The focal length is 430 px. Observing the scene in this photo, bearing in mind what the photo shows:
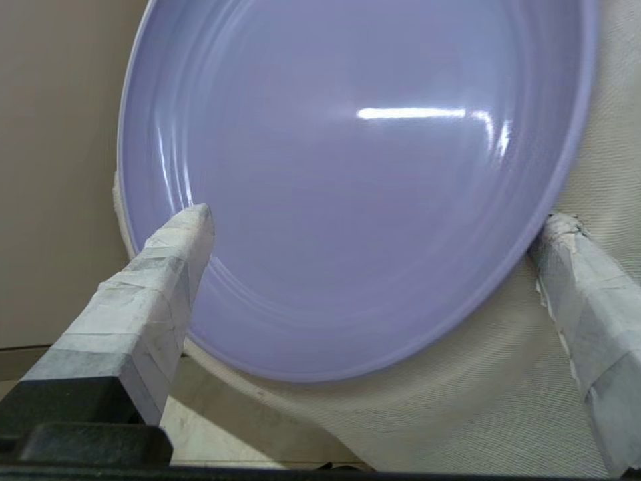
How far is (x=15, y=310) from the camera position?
0.752ft

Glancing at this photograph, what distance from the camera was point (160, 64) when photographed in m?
0.20

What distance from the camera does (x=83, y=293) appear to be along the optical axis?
25.6 centimetres

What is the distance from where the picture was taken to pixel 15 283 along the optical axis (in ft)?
0.76

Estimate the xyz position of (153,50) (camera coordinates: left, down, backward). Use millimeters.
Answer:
(78, -90, -203)

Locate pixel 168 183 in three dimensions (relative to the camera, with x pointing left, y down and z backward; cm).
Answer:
(7.0, -2.7, -20.2)

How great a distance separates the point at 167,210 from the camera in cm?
20.0

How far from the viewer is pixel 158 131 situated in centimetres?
20.5

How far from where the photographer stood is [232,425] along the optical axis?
88.7 centimetres

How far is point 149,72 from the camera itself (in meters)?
0.20

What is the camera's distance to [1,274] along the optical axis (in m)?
0.23

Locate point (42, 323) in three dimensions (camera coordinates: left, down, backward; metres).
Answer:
(0.152, 0.046, -0.238)

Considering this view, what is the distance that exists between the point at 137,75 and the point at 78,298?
13.4 cm
